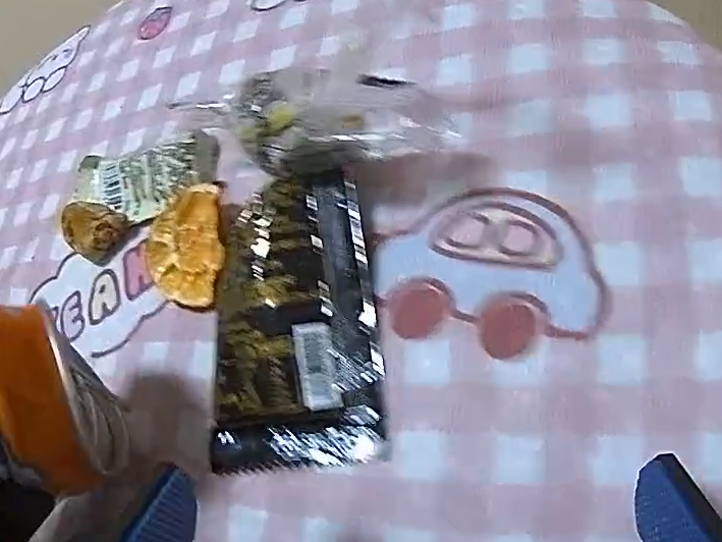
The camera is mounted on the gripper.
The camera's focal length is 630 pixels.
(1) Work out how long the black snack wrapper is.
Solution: 8.1 centimeters end to end.
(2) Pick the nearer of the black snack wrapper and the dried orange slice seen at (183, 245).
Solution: The black snack wrapper, by the look of it.
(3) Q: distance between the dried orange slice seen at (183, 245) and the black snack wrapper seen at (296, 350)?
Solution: It's about 6.5 centimeters.
